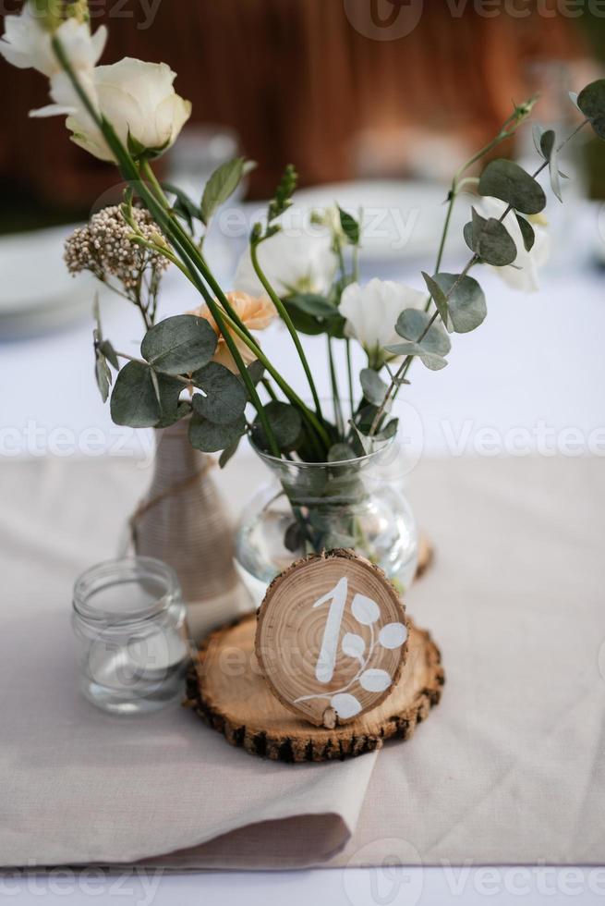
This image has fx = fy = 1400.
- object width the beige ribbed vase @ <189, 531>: 6.8 centimeters
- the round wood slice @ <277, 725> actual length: 15.7 centimeters
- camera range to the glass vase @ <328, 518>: 88.7 centimeters
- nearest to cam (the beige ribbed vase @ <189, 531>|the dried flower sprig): the dried flower sprig
